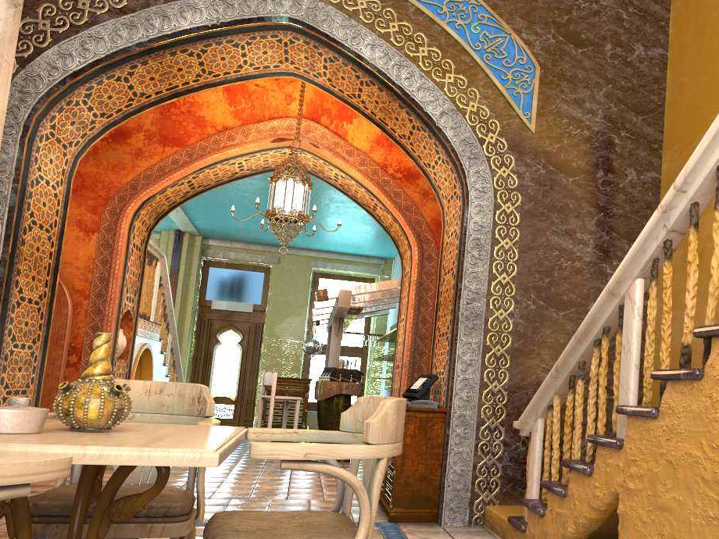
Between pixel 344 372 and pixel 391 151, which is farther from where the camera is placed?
pixel 344 372

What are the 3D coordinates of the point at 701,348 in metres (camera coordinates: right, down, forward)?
(2.98, 0.67, 5.36)

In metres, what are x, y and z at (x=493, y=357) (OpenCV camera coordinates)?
(1.24, 0.82, 6.10)

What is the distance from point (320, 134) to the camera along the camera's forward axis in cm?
949

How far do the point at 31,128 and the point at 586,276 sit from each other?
4.89m

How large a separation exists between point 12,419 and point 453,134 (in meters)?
4.76

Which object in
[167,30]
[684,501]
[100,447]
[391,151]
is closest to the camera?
[100,447]

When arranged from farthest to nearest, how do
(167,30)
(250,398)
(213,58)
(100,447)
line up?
(250,398) → (213,58) → (167,30) → (100,447)

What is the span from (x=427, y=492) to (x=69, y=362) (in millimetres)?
5079

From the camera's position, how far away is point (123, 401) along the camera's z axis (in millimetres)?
2483

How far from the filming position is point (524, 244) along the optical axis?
20.7 feet

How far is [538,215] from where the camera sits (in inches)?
251

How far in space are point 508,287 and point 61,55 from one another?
4134 mm

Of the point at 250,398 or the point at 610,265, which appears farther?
the point at 250,398

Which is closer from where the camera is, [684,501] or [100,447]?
[100,447]

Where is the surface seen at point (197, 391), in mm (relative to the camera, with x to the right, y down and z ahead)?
(-794, 628, 3613)

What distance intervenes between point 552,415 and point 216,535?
301 centimetres

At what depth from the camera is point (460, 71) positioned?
653 centimetres

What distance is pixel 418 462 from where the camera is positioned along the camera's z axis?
5.99 meters

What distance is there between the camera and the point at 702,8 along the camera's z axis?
20.3 ft

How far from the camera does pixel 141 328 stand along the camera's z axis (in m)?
10.4

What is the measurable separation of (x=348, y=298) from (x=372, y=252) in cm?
668

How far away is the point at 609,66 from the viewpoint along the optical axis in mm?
6685
